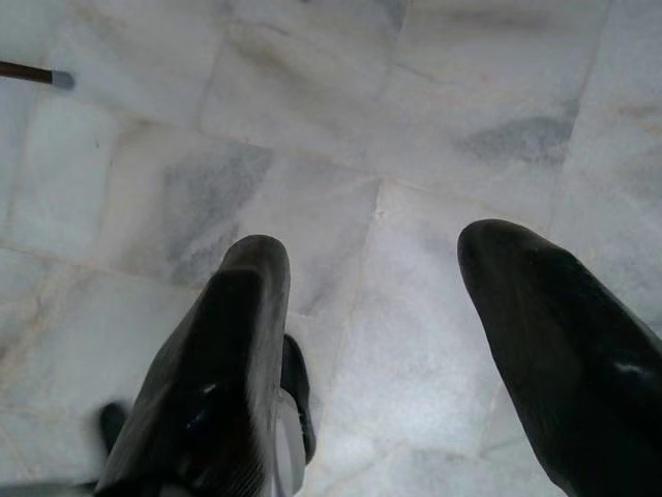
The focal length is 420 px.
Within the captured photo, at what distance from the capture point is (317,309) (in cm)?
64.6

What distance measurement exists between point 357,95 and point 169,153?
1.044 feet

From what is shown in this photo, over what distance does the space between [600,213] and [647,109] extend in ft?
0.64

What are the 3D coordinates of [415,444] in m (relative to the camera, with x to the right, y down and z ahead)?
(0.131, 0.307, 0.630)

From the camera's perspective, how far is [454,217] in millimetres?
660

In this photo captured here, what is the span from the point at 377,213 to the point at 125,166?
410 mm

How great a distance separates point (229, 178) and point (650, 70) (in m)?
0.71

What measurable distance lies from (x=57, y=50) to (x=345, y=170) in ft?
1.70

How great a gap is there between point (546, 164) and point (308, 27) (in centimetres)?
45.0

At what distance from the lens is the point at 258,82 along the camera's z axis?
2.235 feet

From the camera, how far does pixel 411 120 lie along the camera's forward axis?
2.214 feet

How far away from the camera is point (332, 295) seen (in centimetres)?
64.8

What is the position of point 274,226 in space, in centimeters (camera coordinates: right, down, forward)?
(-8.6, -2.6, 65.7)

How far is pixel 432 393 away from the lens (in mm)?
636

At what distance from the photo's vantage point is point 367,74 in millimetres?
683

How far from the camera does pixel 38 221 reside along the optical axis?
66.2cm

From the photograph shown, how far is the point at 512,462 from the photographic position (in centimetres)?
62.8

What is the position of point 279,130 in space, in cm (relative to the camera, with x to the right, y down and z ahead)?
(-8.0, -18.0, 67.3)
